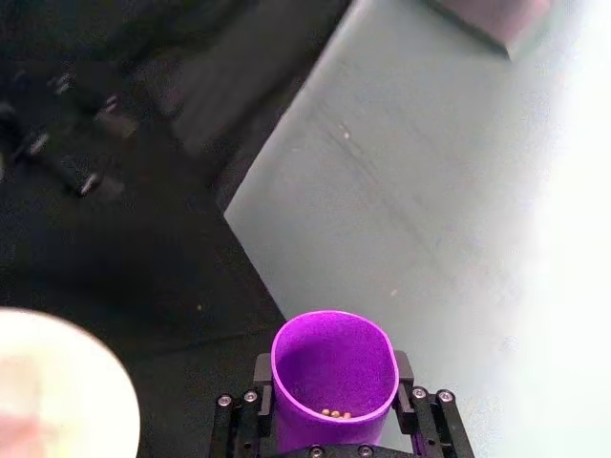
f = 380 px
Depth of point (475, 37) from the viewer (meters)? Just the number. 0.687
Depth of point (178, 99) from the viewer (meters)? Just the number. 0.843
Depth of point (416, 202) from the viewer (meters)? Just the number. 0.725
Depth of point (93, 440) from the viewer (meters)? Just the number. 0.223
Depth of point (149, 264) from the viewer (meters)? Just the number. 0.426
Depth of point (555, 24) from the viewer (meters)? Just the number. 0.613
